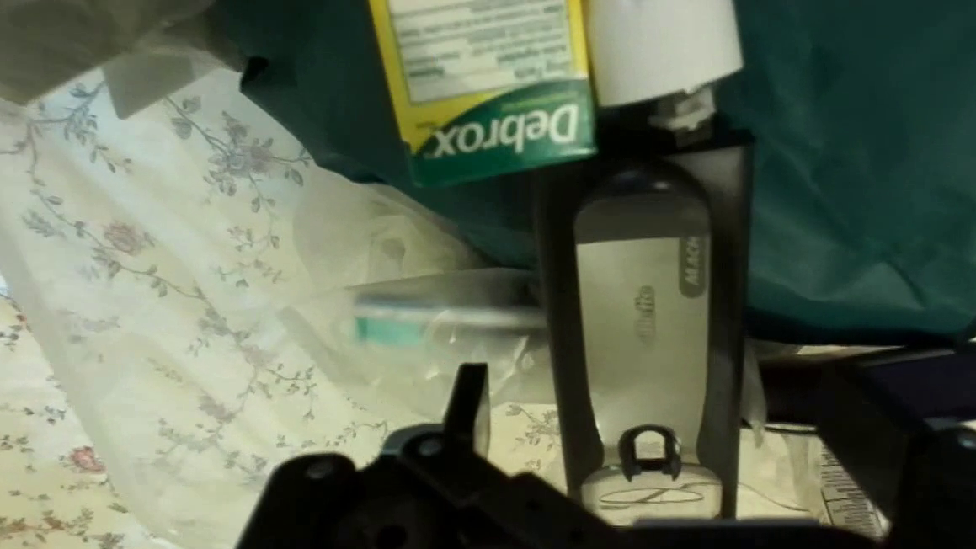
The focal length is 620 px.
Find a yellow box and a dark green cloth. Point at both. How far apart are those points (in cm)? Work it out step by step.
Yellow box: pixel (496, 93), depth ≈ 13.6 cm
Dark green cloth: pixel (884, 186), depth ≈ 15.9 cm
Gap in the image plane ≈ 9.9 cm
Depth gap = 15.9 - 13.6 = 2.3 cm
Total distance = sqrt(gap in the image plane^2 + depth gap^2) = sqrt(9.9^2 + 2.3^2) = 10.2 cm
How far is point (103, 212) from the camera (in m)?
0.425
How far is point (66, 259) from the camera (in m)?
0.450
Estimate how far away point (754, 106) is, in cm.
15.5
